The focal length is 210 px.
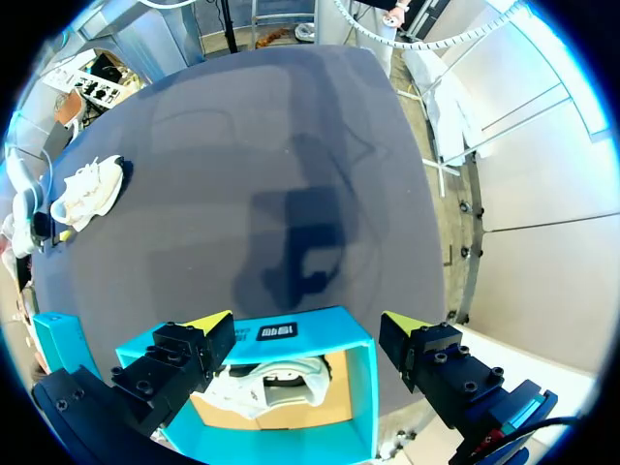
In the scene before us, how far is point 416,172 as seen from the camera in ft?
1.216

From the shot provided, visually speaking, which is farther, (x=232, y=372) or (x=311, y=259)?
(x=311, y=259)

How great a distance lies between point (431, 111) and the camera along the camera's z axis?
114.6 centimetres

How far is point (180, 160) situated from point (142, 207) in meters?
0.128

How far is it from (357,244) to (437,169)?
132.5cm

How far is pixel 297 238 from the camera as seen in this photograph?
0.342 meters

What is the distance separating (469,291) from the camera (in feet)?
3.883

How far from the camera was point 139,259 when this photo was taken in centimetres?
31.2

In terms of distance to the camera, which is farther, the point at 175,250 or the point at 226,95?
the point at 226,95

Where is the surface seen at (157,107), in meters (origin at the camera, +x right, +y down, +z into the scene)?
(-0.382, -0.329, 0.330)

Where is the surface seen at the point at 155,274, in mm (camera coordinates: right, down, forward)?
(-299, 73, 314)

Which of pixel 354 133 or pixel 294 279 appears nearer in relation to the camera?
pixel 294 279

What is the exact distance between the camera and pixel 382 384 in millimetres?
336

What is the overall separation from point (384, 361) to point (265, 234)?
33.9 cm

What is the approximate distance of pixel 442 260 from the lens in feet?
1.195

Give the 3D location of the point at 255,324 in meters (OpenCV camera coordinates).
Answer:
(-0.086, 0.139, 0.301)

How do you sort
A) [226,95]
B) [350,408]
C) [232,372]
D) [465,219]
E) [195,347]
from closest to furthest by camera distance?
[195,347] → [232,372] → [350,408] → [226,95] → [465,219]

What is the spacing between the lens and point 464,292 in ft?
3.880

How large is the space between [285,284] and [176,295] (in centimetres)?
21.1

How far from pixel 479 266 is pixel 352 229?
1.525 metres

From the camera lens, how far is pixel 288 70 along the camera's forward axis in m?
0.363

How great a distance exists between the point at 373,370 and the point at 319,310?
152 millimetres

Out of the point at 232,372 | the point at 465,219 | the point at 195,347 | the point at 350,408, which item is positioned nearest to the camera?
the point at 195,347
